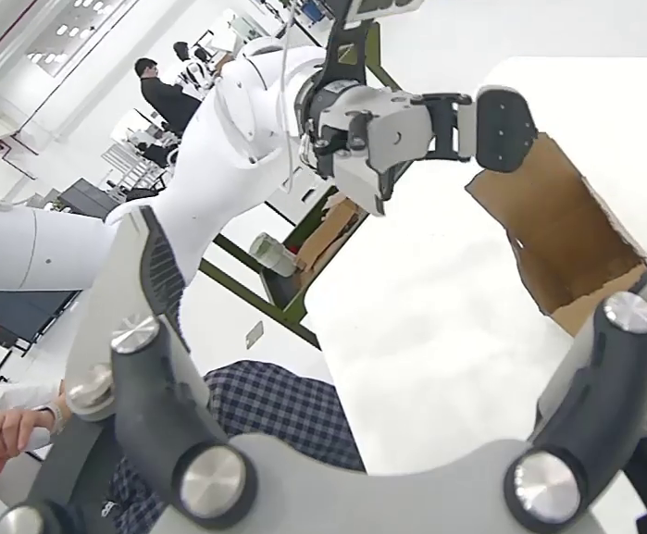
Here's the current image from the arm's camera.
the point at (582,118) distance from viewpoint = 0.506m
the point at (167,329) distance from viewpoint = 0.089m
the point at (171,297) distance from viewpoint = 0.109m
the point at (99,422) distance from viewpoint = 0.088m
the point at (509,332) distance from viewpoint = 0.452m
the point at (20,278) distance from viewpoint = 0.523m
